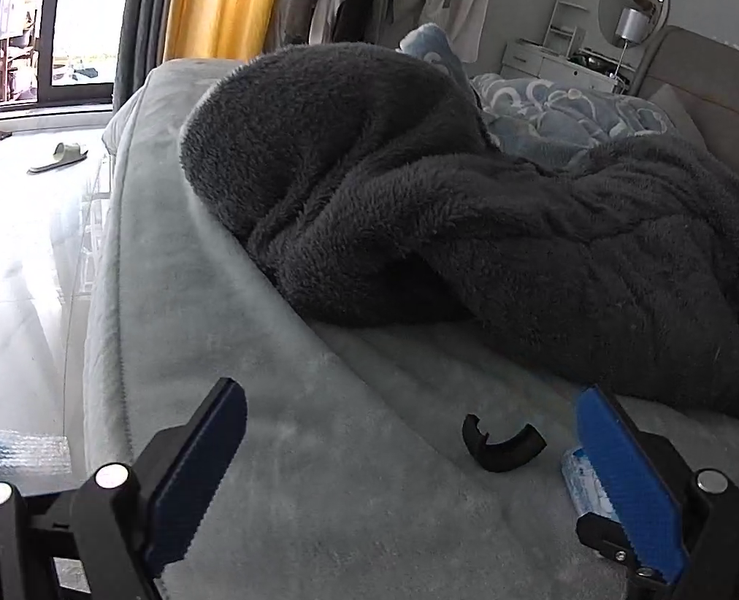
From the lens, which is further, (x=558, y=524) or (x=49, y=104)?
(x=49, y=104)

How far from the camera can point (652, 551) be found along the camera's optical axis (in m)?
0.06

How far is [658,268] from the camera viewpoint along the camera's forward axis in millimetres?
322

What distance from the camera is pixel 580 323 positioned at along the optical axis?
283 mm

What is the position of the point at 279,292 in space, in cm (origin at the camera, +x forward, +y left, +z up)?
(30.3, 6.2, 0.5)

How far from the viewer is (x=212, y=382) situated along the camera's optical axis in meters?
0.24

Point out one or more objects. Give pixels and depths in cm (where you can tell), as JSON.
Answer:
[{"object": "pack", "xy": [580, 473]}, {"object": "slipper", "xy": [57, 158], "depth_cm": 127.6}, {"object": "dark fleece blanket", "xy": [485, 231], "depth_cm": 26.1}]

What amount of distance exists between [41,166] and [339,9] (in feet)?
4.06

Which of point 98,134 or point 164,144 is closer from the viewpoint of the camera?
point 164,144

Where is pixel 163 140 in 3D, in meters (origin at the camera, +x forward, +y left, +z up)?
(0.498, 0.263, 0.193)

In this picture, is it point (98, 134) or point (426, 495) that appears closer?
point (426, 495)

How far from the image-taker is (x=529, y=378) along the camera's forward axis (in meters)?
0.31

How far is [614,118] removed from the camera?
737 mm

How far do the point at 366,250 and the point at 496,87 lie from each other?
2.892 ft

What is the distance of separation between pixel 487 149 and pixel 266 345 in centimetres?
27.8

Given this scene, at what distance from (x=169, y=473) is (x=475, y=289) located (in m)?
0.22

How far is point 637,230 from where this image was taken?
34.7cm

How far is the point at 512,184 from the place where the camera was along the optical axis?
33.7 centimetres
